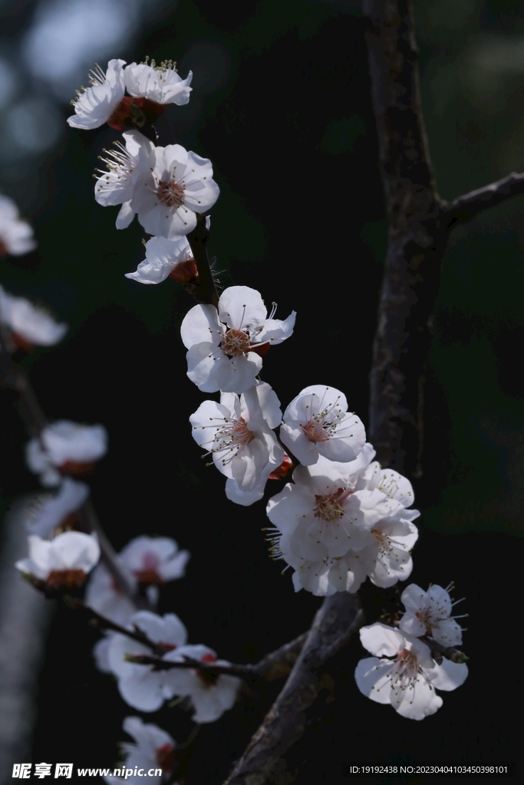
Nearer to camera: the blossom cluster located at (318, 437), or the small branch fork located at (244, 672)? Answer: blossom cluster
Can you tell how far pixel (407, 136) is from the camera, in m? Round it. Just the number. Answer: 0.26
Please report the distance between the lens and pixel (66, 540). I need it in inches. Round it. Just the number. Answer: 11
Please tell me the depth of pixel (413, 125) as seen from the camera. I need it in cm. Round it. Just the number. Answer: 26
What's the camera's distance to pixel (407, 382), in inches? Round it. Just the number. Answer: 10
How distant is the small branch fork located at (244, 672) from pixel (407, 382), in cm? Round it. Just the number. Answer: 10
